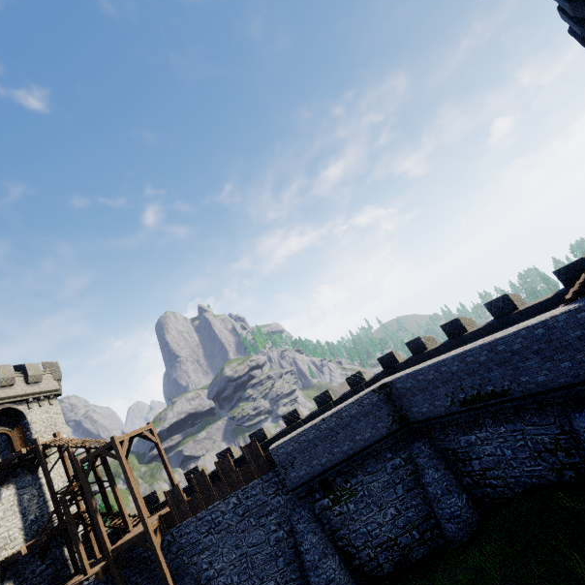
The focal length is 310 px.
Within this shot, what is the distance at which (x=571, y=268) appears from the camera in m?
14.6

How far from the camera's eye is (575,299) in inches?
482

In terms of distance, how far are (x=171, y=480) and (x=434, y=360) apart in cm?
2072

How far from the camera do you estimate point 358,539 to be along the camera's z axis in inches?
722

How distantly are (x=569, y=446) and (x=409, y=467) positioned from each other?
808cm

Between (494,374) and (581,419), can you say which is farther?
(494,374)

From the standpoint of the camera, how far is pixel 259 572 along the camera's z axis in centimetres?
1892

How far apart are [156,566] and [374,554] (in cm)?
1374

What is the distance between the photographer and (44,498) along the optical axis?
24356 millimetres

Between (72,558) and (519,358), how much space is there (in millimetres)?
30747

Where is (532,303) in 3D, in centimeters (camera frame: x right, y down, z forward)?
(1235, 55, 1609)

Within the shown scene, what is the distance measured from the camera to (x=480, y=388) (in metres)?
14.8

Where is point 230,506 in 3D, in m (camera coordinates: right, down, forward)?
(-3.96, 13.52, 19.81)

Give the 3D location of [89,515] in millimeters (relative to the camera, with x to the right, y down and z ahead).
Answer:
(-14390, 15810, 22070)

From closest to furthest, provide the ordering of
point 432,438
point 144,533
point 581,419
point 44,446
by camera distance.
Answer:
point 581,419
point 432,438
point 144,533
point 44,446

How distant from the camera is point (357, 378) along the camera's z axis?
23449 millimetres

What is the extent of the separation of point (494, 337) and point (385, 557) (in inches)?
559

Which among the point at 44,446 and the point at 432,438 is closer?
the point at 432,438

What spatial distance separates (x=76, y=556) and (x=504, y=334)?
30.7m

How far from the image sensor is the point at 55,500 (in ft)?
74.3

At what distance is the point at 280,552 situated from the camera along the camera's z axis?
62.0ft

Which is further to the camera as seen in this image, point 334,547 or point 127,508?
point 127,508

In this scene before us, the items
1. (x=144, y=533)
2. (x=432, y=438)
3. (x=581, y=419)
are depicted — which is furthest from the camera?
(x=144, y=533)
